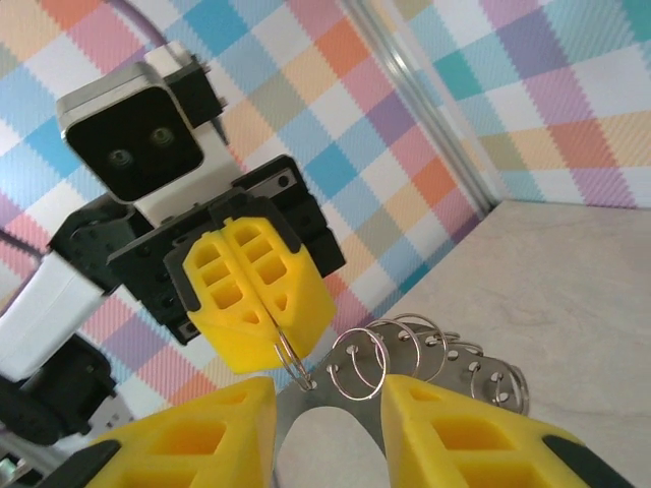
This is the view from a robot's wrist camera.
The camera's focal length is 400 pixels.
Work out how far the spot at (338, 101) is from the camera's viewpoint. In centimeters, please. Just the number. 81.7
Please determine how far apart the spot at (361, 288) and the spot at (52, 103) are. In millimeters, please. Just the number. 683
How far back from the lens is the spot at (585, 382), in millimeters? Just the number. 459
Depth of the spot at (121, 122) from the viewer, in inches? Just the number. 5.8
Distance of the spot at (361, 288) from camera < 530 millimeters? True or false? false
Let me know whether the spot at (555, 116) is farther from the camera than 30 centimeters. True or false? true
